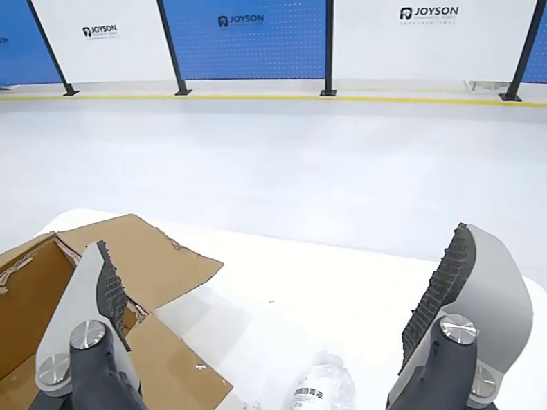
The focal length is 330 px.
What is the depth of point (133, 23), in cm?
299.5
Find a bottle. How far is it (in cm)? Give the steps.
Pixel: (324, 395)
Opposite edges: (287, 407), (350, 376)
Span in pixels = √((350 − 287)² + (407 − 376)²) = 70 px
Real span ≈ 8.9 cm
Depth = focal length × real span ÷ span in pixels = 330 × 8.9 ÷ 70 = 42.0 cm
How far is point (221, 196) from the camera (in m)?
1.873
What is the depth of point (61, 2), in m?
3.005
